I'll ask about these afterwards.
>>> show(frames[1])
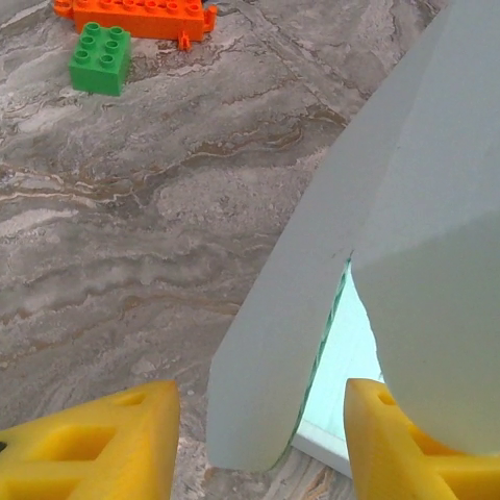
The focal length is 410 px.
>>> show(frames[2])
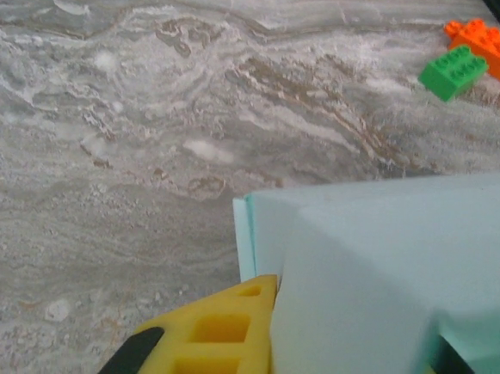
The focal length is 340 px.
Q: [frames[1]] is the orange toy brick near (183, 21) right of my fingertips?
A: no
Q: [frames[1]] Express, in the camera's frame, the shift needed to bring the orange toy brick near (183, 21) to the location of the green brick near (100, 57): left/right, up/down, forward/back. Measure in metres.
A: left by 0.047 metres; down by 0.051 metres; back by 0.047 metres
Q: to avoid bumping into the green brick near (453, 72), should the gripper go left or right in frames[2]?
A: left
